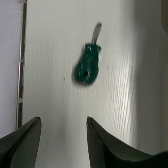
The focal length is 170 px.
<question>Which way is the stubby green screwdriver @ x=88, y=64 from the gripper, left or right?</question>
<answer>right</answer>
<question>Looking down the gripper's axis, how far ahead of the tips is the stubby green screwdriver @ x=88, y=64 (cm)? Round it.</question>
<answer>11</answer>
